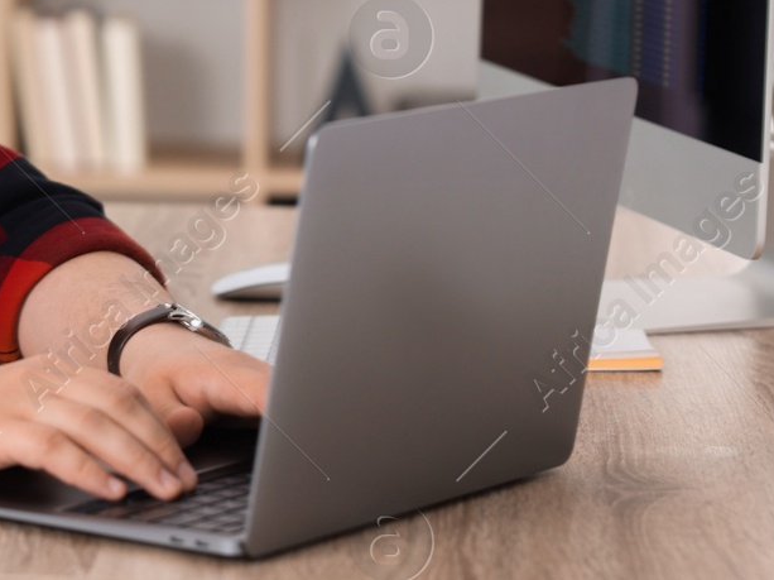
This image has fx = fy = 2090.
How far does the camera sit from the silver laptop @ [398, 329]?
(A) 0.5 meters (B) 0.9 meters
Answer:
B
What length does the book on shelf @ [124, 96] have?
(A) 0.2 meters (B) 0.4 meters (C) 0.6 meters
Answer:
A
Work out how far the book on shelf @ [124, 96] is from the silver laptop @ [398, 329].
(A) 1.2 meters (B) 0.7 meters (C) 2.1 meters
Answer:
C
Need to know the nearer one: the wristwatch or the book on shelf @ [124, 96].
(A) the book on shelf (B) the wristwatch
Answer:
B
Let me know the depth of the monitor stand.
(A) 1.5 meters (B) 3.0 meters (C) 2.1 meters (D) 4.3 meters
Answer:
A
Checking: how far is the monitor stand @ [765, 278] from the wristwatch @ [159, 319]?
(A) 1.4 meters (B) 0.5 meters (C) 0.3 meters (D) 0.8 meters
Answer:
B
